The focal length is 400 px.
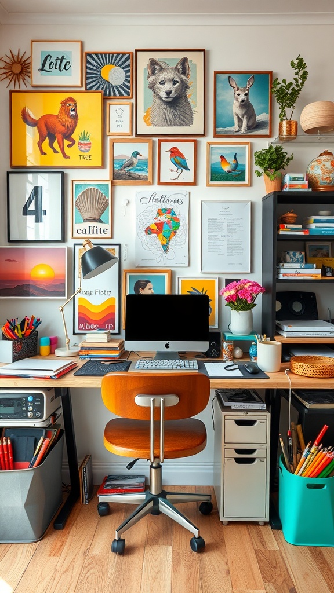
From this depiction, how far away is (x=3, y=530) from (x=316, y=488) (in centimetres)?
149

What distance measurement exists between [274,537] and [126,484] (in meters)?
0.86

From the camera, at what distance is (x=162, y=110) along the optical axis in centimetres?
240

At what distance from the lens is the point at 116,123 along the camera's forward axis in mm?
2410

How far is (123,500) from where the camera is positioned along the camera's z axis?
2008 mm

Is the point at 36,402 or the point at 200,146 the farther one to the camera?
the point at 200,146

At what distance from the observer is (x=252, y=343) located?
232 centimetres

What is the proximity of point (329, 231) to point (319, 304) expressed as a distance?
49 cm

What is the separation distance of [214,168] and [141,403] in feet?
4.86

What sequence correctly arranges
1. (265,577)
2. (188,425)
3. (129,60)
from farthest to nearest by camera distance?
(129,60), (188,425), (265,577)

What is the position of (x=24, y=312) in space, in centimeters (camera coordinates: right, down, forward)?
(-89, 10, 250)

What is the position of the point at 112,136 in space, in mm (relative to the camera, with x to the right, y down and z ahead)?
(-330, -965, 2428)

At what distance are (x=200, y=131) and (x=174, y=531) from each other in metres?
2.19

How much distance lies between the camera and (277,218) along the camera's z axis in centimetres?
231

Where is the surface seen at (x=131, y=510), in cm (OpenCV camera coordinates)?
(-19, 116, 219)

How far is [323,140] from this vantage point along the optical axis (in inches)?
92.8

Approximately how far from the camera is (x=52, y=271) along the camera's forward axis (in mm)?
2461

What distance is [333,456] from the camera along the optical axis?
1.85 metres

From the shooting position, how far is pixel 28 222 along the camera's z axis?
245 cm

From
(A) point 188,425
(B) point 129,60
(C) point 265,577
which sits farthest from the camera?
(B) point 129,60

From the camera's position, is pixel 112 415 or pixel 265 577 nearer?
pixel 265 577

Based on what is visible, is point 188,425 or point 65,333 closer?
point 188,425

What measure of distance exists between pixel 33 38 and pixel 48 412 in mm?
2153
